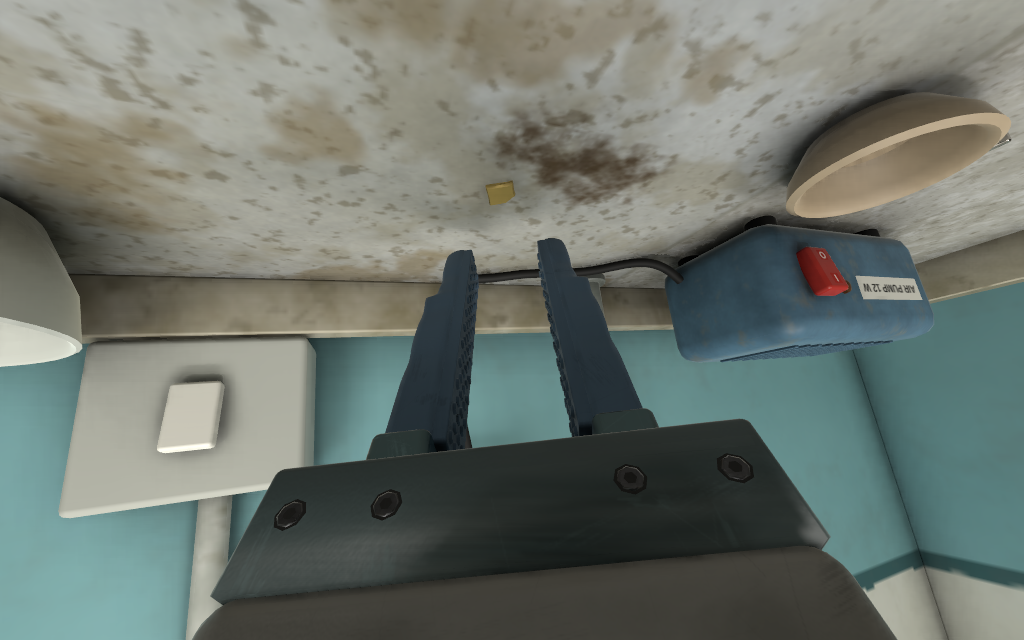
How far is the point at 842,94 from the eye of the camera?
13.1cm

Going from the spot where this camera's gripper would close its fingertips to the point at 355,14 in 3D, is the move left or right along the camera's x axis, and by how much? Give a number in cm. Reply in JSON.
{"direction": "left", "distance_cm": 3.5}

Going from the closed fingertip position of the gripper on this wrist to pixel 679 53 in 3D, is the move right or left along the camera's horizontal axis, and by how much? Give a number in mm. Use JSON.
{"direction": "right", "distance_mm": 50}

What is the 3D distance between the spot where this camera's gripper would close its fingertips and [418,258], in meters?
0.079

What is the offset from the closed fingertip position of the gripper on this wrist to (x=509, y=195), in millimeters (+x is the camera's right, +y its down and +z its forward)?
(1, -29, 0)

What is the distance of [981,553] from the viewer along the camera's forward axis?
37.5cm

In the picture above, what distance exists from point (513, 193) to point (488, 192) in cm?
1.1

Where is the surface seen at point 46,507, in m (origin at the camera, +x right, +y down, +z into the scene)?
(-0.249, 0.100, 0.202)

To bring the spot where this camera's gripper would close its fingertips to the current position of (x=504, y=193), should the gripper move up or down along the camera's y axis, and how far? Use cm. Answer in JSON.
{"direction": "up", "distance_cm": 3.0}

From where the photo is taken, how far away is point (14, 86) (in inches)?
3.85

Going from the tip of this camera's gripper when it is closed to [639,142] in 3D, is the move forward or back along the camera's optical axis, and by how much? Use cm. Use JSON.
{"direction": "back", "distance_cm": 2.2}

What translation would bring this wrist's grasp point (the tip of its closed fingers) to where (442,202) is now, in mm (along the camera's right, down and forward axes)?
(-29, -27, 3)

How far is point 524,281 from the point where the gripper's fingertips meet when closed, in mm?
115

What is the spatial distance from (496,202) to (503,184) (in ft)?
0.041

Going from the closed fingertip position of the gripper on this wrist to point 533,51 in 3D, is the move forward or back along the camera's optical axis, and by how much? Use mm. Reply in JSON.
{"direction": "back", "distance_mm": 63}

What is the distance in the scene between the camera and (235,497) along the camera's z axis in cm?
23.0

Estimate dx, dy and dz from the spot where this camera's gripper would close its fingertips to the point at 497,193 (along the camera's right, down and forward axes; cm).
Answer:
(-0.4, -2.9, -0.2)

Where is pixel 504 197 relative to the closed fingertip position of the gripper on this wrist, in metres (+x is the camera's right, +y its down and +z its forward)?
(-0.001, -0.029, 0.001)

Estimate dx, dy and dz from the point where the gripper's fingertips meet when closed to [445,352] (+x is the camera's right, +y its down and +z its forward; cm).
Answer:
(-1.6, 3.4, -6.2)

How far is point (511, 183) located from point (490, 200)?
0.046ft
